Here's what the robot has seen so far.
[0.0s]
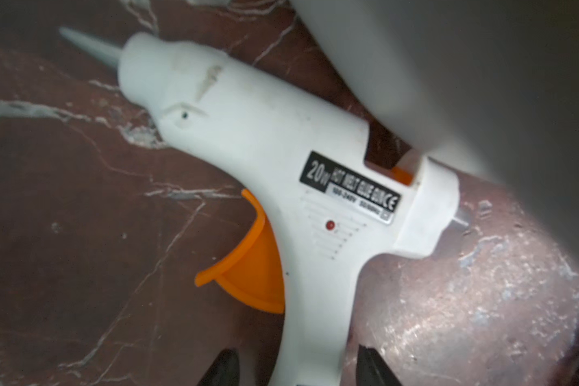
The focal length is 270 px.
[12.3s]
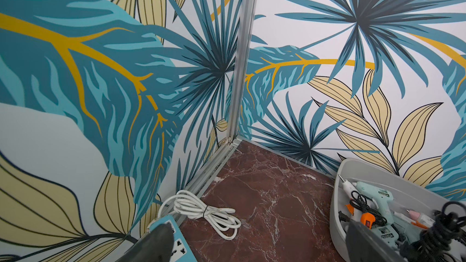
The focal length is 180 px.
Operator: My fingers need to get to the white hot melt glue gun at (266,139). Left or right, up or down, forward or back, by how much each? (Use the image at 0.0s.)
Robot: To get to the white hot melt glue gun at (266,139): 1 cm to the left, 7 cm up and 1 cm forward.
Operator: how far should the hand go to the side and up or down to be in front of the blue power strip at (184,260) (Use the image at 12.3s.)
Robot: Roughly 15 cm to the left and 30 cm down.
